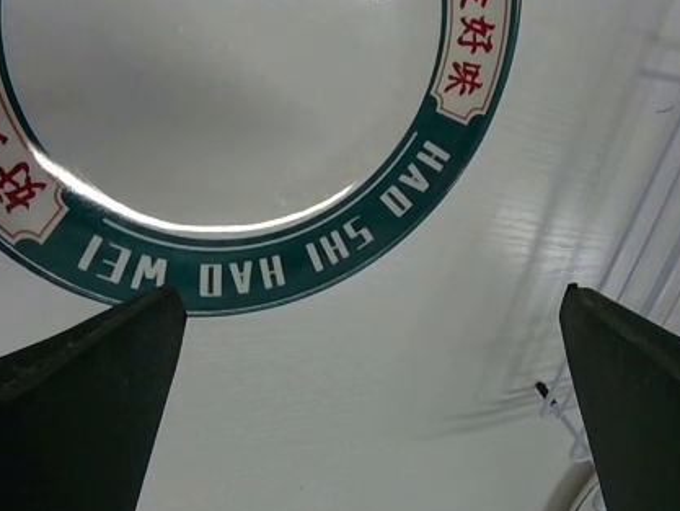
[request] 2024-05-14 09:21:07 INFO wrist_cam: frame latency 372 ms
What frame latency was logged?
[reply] The logged frame latency was 372 ms.
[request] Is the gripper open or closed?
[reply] The gripper is open.
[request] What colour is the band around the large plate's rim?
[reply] The band around the rim is dark green.
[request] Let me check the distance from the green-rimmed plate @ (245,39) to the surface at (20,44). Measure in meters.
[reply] 0.059 m
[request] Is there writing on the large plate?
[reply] Yes, there is writing around the plate's rim.
